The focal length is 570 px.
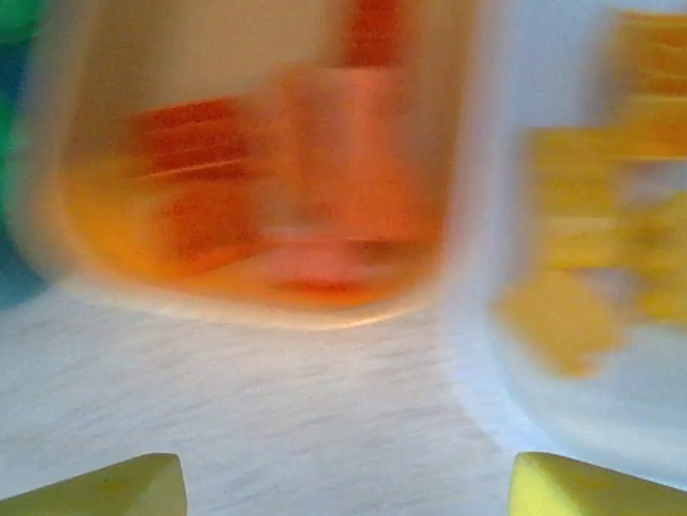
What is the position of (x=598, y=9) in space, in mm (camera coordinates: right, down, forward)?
(116, -113, 262)

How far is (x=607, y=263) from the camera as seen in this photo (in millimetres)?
210

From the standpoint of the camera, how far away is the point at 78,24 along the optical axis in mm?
222

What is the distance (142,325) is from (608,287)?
20.1 cm

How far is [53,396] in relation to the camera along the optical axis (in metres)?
0.256

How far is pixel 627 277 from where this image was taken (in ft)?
0.753

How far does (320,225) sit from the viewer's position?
0.224m

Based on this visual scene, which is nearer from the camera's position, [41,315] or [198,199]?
[198,199]

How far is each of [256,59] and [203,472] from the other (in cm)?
19.1

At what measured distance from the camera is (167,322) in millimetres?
257

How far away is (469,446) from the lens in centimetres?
23.4

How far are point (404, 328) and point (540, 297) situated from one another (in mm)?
58

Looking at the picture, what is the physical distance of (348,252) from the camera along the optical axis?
221 millimetres

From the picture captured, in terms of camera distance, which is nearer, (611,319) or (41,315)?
(611,319)

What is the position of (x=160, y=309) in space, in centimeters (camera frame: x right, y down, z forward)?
(-8.4, 2.3, 25.9)

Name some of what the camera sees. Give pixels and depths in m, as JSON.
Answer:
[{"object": "orange bin", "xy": [86, 249], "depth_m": 0.211}, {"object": "white bin", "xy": [525, 396], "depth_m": 0.236}]

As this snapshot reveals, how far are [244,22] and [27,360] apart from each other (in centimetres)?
19.0

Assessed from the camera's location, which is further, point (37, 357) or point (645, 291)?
point (37, 357)
